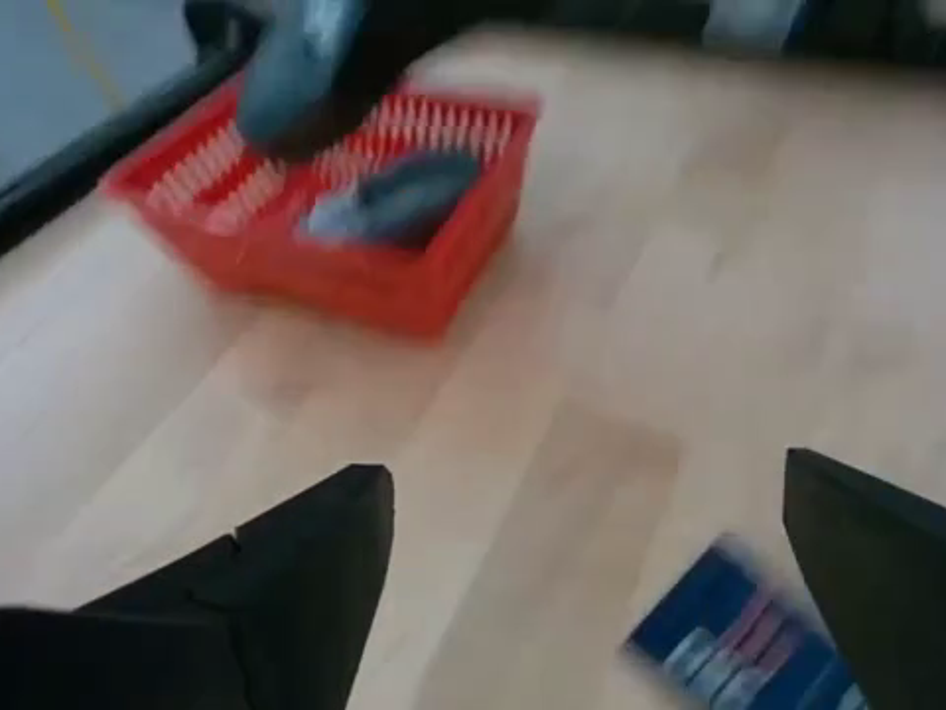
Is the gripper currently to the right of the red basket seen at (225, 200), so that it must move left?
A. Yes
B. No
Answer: A. Yes
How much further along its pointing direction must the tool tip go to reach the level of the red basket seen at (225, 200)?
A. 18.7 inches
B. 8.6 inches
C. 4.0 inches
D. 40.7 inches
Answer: B. 8.6 inches
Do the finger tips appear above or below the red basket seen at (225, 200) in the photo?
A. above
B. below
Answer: B. below
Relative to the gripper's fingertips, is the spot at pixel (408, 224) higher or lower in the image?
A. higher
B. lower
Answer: A. higher
